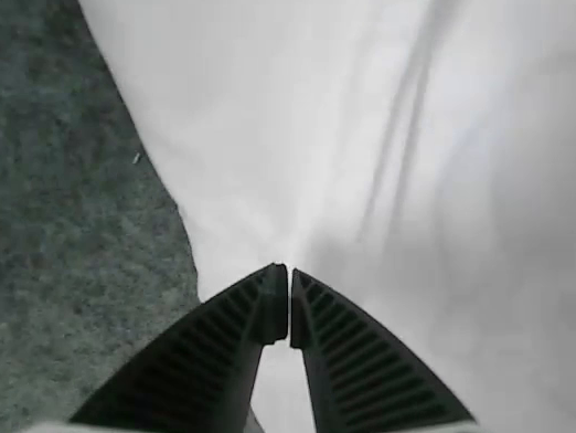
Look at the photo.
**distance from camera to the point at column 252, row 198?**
15.8 centimetres

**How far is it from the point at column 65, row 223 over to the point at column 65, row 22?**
6.2 centimetres

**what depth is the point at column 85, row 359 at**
18.9 centimetres

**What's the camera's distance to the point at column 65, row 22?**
13.8 centimetres

